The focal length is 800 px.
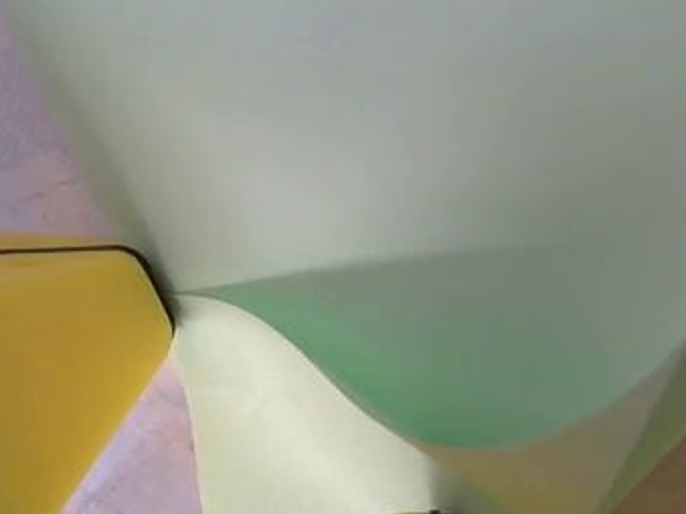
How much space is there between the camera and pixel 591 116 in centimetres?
5.6

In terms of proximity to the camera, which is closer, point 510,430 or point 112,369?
point 510,430

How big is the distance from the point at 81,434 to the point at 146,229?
0.028 metres

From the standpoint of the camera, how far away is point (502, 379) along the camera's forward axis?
0.244ft

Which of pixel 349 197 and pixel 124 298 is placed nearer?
pixel 349 197

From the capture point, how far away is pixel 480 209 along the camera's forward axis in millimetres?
67

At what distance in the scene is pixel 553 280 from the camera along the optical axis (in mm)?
65

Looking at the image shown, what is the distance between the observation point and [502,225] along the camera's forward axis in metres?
0.066

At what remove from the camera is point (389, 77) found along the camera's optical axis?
0.068 metres

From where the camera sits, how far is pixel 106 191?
0.114 m

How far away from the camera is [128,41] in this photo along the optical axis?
0.306 ft

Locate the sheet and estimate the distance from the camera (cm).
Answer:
(403, 33), 6.5 cm

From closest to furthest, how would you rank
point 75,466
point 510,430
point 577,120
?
point 577,120
point 510,430
point 75,466

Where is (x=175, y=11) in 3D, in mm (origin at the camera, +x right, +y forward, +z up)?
(-17, 85, 25)

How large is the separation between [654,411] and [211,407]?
2.92 inches

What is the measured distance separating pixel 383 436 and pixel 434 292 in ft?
0.081

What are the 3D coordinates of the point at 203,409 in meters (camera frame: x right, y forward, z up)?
(-0.021, 0.124, -0.023)

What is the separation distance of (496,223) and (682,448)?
0.025 metres
